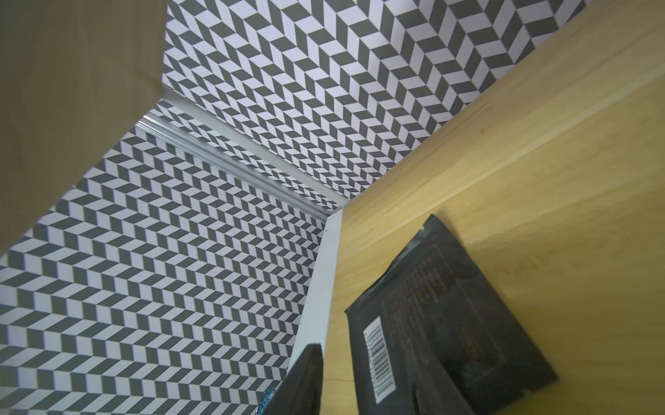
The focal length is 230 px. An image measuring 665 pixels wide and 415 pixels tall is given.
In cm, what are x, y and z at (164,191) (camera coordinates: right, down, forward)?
(-40.9, -5.1, 52.5)

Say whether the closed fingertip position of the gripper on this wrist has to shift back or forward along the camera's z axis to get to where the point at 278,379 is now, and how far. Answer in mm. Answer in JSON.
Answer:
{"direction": "back", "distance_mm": 23}

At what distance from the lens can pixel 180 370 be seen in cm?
45.8

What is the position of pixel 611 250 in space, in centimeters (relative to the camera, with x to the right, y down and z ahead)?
(8.6, 1.0, 7.4)

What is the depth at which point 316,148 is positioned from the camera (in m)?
0.495

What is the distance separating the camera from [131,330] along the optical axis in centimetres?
43.8

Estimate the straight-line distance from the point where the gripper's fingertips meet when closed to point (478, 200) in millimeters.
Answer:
98

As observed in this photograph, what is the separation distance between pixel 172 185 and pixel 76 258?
20.1 cm

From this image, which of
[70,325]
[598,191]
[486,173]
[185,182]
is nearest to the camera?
[598,191]

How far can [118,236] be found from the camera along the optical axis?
463 mm

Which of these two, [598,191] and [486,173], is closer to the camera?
[598,191]

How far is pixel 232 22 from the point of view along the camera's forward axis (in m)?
0.319

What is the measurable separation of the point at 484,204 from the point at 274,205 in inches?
23.91

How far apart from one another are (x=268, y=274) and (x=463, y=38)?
586 mm

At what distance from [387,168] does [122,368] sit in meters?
0.609

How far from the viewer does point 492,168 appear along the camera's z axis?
12.9cm

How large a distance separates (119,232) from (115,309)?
0.452ft

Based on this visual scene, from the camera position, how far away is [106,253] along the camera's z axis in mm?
447

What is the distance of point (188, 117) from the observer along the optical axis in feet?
1.657

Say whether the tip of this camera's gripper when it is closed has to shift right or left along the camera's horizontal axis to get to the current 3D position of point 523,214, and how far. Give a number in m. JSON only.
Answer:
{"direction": "right", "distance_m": 0.078}

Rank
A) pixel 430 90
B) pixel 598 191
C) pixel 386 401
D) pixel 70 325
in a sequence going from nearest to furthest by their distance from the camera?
pixel 386 401
pixel 598 191
pixel 430 90
pixel 70 325

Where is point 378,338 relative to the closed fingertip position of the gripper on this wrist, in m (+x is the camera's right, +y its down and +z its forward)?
(0.019, 0.016, 0.039)

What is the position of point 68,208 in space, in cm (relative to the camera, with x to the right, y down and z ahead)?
(-51.9, -1.2, 43.6)

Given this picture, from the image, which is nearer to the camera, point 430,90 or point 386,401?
point 386,401

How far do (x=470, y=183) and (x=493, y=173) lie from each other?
13mm

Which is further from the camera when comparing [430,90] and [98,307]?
[98,307]

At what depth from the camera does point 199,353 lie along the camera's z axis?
0.483 metres
